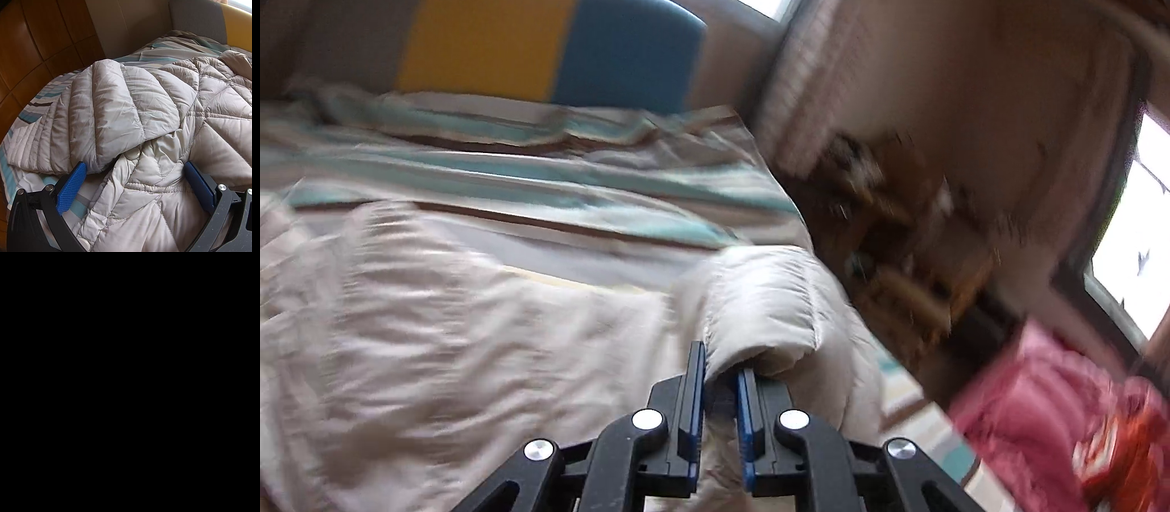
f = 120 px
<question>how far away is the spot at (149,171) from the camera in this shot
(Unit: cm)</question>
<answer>9.4 cm.</answer>
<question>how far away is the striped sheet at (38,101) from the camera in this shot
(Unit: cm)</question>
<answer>41.1 cm.</answer>
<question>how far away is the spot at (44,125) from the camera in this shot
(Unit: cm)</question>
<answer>18.7 cm.</answer>
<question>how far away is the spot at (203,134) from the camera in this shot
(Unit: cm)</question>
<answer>9.8 cm.</answer>
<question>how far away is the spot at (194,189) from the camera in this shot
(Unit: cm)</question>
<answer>7.6 cm.</answer>
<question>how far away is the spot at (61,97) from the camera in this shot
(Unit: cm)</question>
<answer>18.6 cm.</answer>
